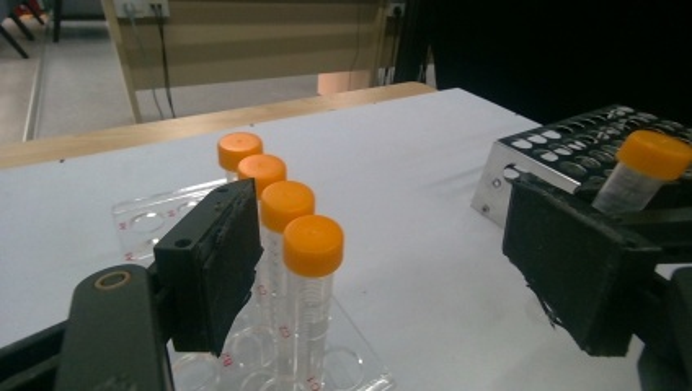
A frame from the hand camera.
[request] How wide should I open the fingers to get around the cap located at 314,233?
[reply] Close to 1.9 centimeters.
